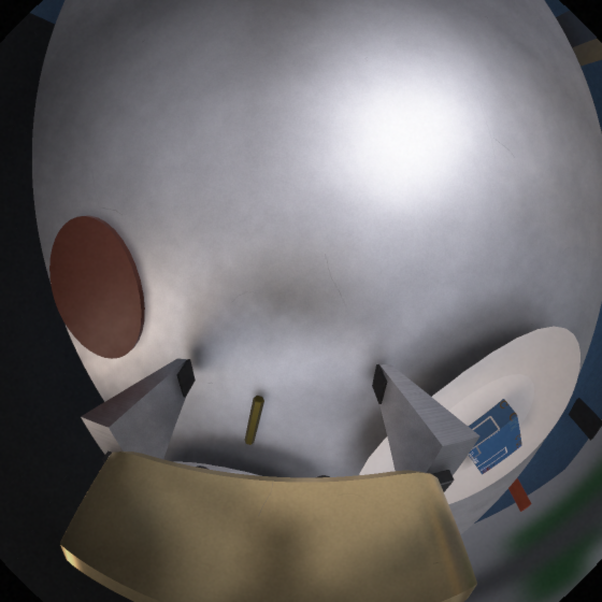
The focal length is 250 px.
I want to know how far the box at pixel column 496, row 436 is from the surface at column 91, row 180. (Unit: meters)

approximately 0.335 m

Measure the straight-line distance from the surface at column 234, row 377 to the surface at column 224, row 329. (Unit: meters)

approximately 0.033 m

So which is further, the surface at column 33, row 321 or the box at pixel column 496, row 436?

the surface at column 33, row 321

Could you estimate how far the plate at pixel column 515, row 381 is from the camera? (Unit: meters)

approximately 0.137 m

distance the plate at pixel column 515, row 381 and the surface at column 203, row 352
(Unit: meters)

approximately 0.232 m

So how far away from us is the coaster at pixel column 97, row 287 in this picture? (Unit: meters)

approximately 0.120 m

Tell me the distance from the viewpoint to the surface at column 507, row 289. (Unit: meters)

approximately 0.117 m

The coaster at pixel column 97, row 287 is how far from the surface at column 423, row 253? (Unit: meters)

approximately 0.192 m

